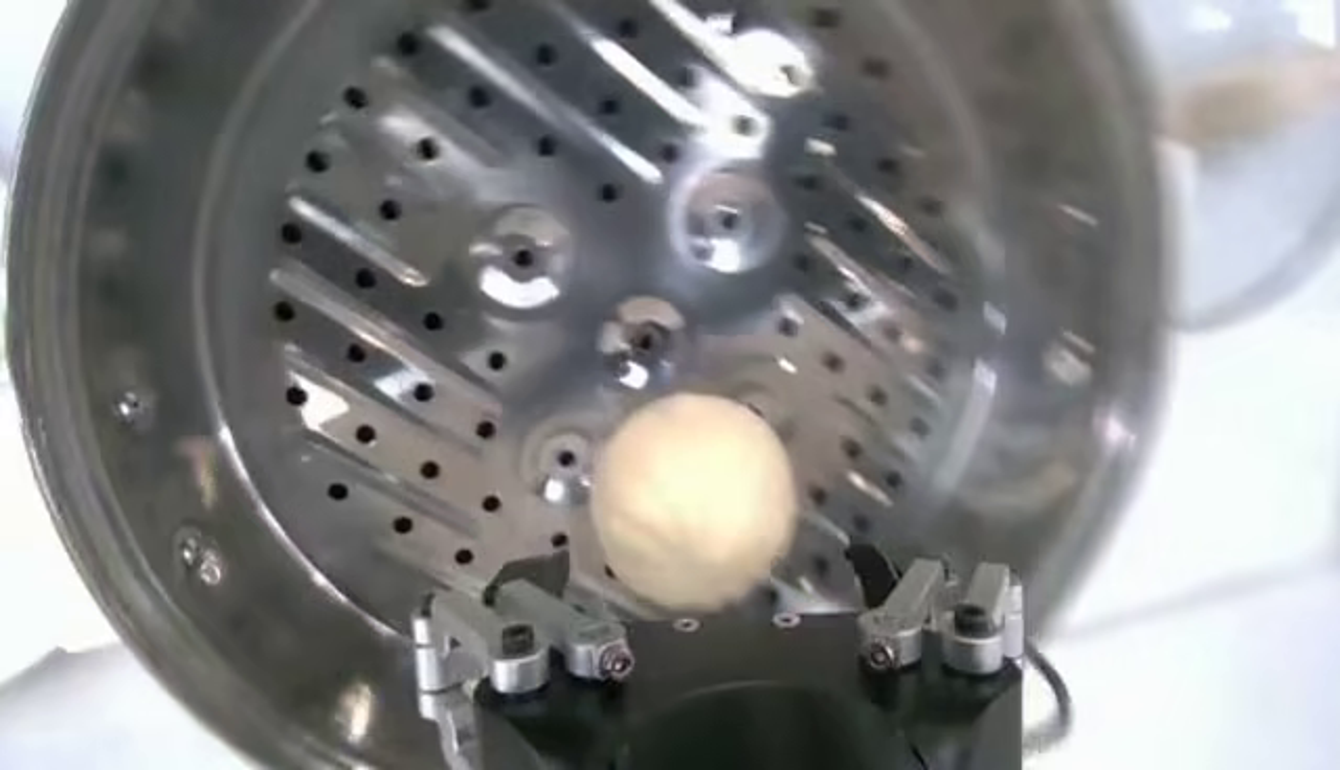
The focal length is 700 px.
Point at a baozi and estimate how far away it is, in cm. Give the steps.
Location: (691, 505)
Edges: (591, 502), (798, 502)
Span in pixels = 798 - 591 = 207 px
True span ≈ 7.0 cm
Depth = focal length * true span / span in pixels = 700 * 7.0 / 207 = 23.7 cm
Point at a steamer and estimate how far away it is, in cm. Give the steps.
Location: (126, 316)
Edges: (17, 383), (1158, 383)
Span in pixels = 1158 - 17 = 1141 px
True span ≈ 30.1 cm
Depth = focal length * true span / span in pixels = 700 * 30.1 / 1141 = 18.5 cm
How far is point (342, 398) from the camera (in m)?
0.226
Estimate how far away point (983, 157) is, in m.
0.239
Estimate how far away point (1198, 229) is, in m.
0.439
